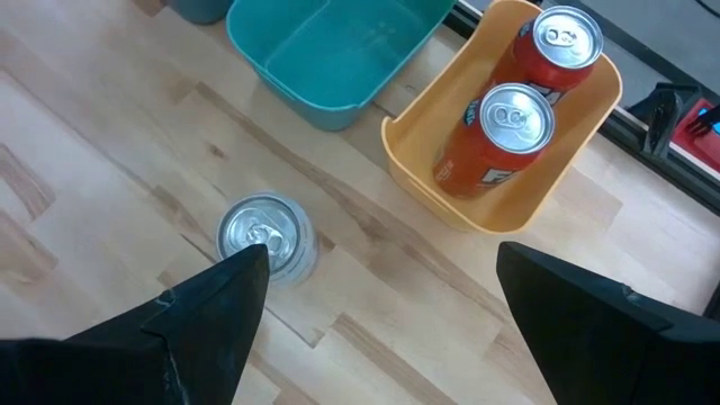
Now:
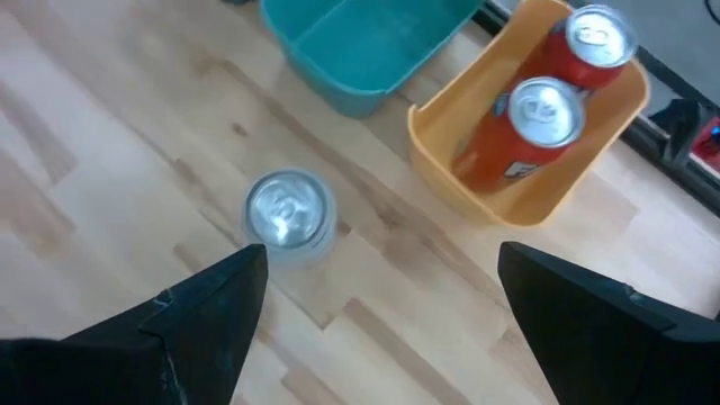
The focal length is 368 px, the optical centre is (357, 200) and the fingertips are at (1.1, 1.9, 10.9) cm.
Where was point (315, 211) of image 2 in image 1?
[290, 235]
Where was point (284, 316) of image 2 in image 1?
[274, 338]
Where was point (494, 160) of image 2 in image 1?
[469, 168]
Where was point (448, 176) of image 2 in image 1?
[425, 187]
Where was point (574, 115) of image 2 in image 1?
[545, 118]
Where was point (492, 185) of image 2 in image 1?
[471, 192]
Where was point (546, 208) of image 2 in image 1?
[527, 212]
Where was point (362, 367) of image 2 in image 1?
[354, 383]
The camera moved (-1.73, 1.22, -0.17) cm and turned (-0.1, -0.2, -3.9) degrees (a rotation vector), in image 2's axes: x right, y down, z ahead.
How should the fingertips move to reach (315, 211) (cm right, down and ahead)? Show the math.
Match in image 1: (290, 235)
Lens distortion: small
Without the rotation = (290, 235) rotated by (0.1, 0.2, 3.9) degrees = (289, 230)
Parallax in x = 289 - 315 = -26 px
Pixels from centre = 289 - 357 = -68 px
Depth = (focal length × move right - pixels from centre × move ahead) / parallax = (368 × (-1.73) - (-68) × (-0.17)) / (-26) = (-636.64 - 11.56) / (-26) = -648.2 / (-26) = 24.9 cm
Right of the camera = (x - centre x) × depth / focal length = (315 - 357) × 24.9 / 368 = -2.8 cm
Down from the camera = (y - centre y) × depth / focal length = (211 - 200) × 24.9 / 368 = 0.7 cm
Offset = (right, down, depth) - fingertips = (-2.8, 0.7, 24.9) - (1.1, 1.9, 10.9) = (-3.9, -1.2, 14.0) cm
Is that point where the fingertips would close? no
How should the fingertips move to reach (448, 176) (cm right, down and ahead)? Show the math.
Match in image 1: (425, 187)
Lens distortion: small
Without the rotation = (425, 187) rotated by (0.1, 0.2, 3.9) degrees = (427, 191)
Parallax in x = 427 - 448 = -21 px
Pixels from centre = 427 - 357 = 70 px
Depth = (focal length × move right - pixels from centre × move ahead) / parallax = (368 × (-1.73) - 70 × (-0.17)) / (-21) = (-636.64 - (-11.9)) / (-21) = -624.74 / (-21) = 29.7 cm
Right of the camera = (x - centre x) × depth / focal length = (448 - 357) × 29.7 / 368 = 7.3 cm
Down from the camera = (y - centre y) × depth / focal length = (176 - 200) × 29.7 / 368 = -1.9 cm
Offset = (right, down, depth) - fingertips = (7.3, -1.9, 29.7) - (1.1, 1.9, 10.9) = (6.2, -3.8, 18.8) cm
Is that point where the fingertips would close? no
